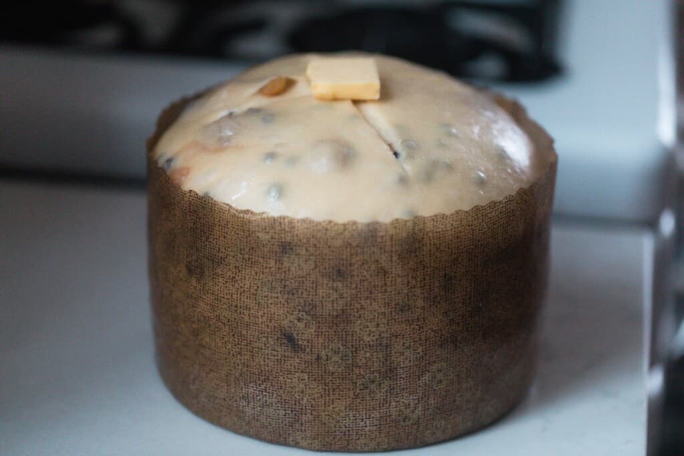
### So how far away from us is point [497, 131] in this picture? A rough figure will do.
approximately 0.65 m

### If you measured from the camera, would point [586, 300] or point [267, 107] be closer?
point [267, 107]

### What's the spatial distance between the paper panettone mold @ [347, 314] and the panettone dough @ [348, 146]? A rough figure will do.
approximately 0.07 m

### How far from point [497, 131] is the pat of butter @ [344, 79]? A rough figure will do.
approximately 0.07 m

### Camera-to-paper panettone mold @ [347, 314] range? A rough figure will do.
approximately 0.60 m

